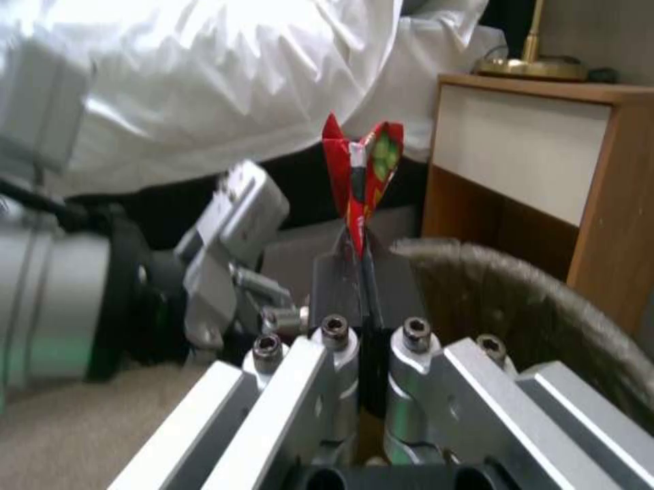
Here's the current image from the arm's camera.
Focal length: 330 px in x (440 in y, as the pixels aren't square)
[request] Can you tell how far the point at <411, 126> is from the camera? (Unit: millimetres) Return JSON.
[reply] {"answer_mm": 789}
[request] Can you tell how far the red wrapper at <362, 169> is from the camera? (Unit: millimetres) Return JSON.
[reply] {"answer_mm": 135}
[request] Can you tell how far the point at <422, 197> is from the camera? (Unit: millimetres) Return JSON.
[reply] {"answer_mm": 895}
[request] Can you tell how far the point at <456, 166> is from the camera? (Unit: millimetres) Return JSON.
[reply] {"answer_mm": 763}
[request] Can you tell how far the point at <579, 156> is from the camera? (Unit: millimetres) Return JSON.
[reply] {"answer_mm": 523}
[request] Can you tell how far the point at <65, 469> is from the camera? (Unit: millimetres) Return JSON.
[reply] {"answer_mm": 505}
